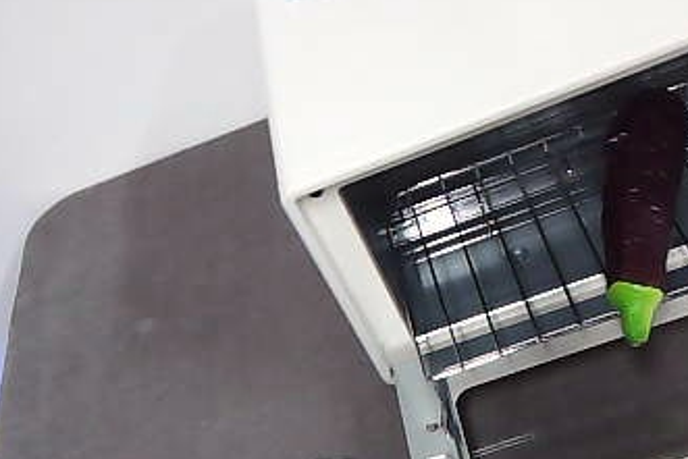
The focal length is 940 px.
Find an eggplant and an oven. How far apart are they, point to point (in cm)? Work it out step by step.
Eggplant: at (647, 136), depth ≈ 52.7 cm
Oven: at (454, 67), depth ≈ 49.1 cm
Offset in the image plane ≈ 11.6 cm
Depth offset = 52.7 - 49.1 = 3.6 cm
Total distance = sqrt(offset in the image plane^2 + depth offset^2) = sqrt(11.6^2 + 3.6^2) = 12.1 cm
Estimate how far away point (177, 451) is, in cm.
67.3
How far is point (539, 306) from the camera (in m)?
0.579
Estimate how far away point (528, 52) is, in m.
0.475
